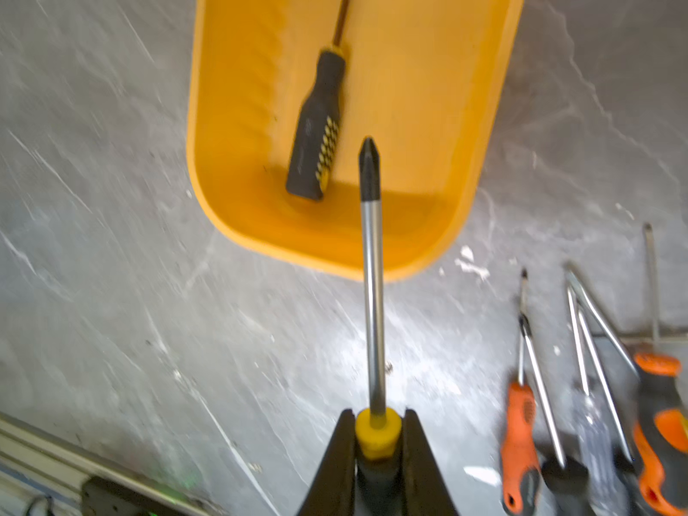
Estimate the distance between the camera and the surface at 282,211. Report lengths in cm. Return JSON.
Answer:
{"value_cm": 22.3}
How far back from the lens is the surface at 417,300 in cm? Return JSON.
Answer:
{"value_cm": 21.0}
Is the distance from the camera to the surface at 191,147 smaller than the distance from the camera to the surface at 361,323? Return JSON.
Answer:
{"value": true}
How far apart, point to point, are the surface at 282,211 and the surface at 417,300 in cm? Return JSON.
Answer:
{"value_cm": 11.9}
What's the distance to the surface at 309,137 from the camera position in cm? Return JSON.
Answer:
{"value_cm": 19.6}
